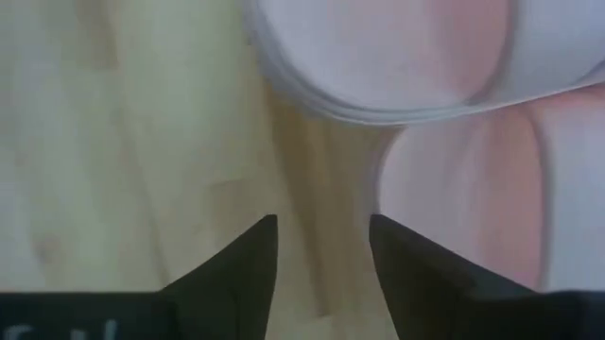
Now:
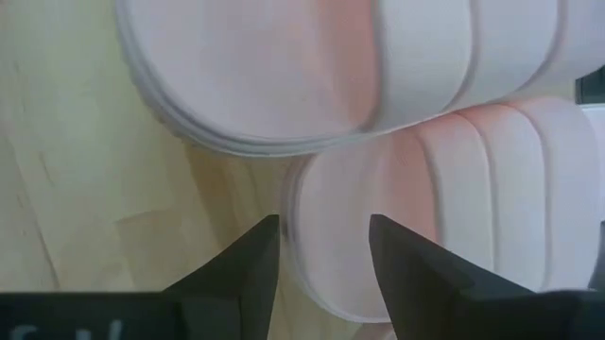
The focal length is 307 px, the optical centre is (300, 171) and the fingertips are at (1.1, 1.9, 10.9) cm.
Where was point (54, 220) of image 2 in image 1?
[151, 180]
